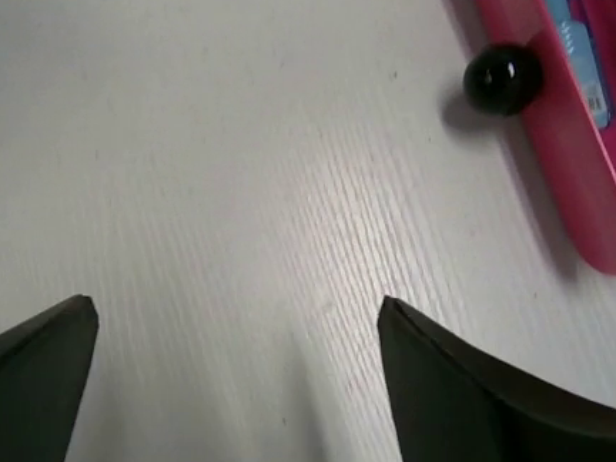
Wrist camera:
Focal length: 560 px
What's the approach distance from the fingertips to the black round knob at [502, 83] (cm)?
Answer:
Roughly 11.3 centimetres.
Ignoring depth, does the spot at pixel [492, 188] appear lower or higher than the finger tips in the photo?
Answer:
The spot at pixel [492, 188] is higher in the photo.
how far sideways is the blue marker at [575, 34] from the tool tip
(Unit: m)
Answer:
That's 0.140 metres right.
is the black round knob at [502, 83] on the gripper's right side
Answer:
yes
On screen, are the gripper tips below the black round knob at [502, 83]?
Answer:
Yes.
